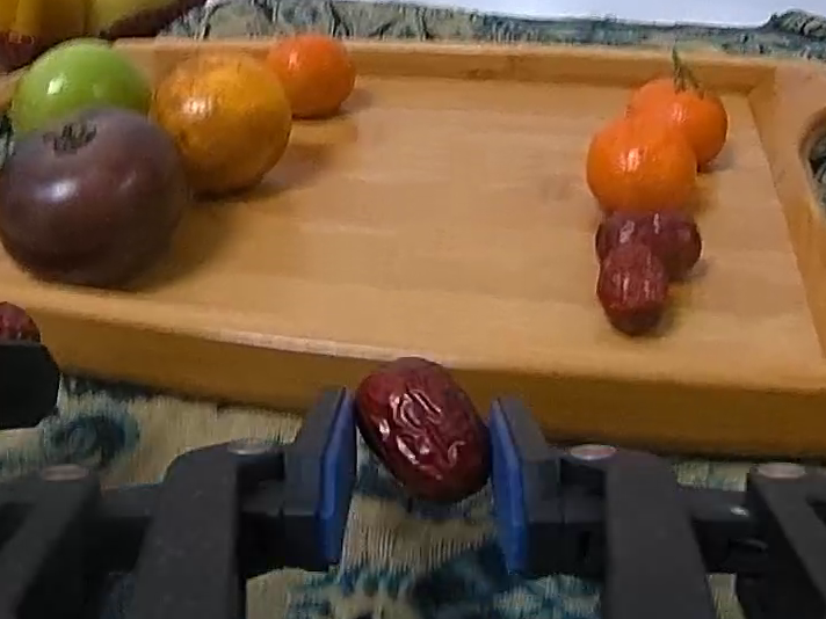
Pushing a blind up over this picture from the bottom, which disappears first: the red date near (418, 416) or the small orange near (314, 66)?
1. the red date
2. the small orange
1
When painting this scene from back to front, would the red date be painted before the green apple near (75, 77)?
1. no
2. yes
1
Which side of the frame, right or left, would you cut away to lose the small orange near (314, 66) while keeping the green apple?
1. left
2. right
2
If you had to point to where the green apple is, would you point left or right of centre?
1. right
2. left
2
